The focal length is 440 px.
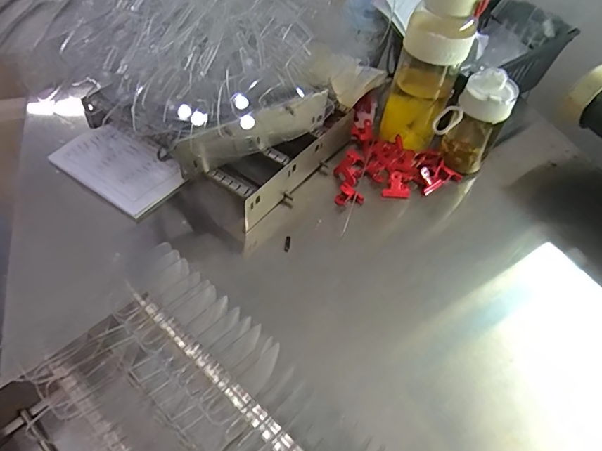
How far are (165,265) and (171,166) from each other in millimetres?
153

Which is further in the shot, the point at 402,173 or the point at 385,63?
the point at 385,63

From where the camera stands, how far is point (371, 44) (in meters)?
0.750

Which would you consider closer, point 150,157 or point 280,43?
point 280,43

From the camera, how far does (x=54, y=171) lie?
23.44 inches

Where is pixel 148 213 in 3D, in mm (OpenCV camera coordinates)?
(-196, -15, 560)

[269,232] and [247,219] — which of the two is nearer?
[247,219]

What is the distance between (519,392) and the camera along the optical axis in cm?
45.6

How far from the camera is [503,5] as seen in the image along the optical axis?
31.59 inches

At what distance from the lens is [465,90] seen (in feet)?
1.968

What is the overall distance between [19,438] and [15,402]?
0.275 feet

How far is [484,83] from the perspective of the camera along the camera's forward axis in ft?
1.922

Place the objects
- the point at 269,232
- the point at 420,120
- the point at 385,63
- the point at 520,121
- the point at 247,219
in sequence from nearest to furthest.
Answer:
the point at 247,219, the point at 269,232, the point at 420,120, the point at 385,63, the point at 520,121

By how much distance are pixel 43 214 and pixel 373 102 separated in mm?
530

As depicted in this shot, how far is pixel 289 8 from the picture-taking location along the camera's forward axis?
1.478ft

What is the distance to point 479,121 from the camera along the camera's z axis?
1.975ft

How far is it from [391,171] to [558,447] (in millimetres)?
376

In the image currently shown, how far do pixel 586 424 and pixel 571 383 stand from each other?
0.053 m

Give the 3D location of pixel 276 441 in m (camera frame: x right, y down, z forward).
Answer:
(-0.021, 0.181, 0.364)

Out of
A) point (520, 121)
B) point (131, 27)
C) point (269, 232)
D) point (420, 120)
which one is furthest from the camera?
point (520, 121)

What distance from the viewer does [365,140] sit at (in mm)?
678

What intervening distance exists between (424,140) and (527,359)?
1.168ft

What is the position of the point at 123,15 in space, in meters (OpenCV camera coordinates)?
(-0.173, -0.205, 0.424)
